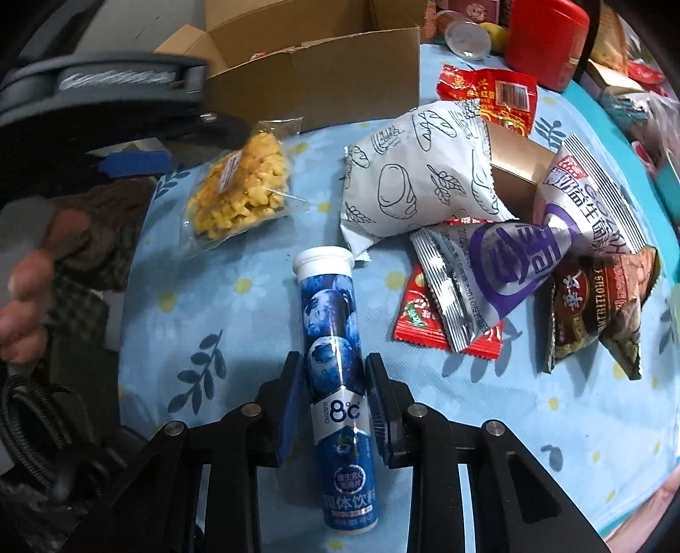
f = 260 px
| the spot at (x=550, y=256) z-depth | 0.08 m |
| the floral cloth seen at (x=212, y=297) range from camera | 0.16 m |
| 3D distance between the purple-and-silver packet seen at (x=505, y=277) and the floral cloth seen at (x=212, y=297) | 0.17 m |
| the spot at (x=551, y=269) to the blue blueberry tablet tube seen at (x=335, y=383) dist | 0.10 m |
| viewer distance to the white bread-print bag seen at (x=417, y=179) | 0.10 m |
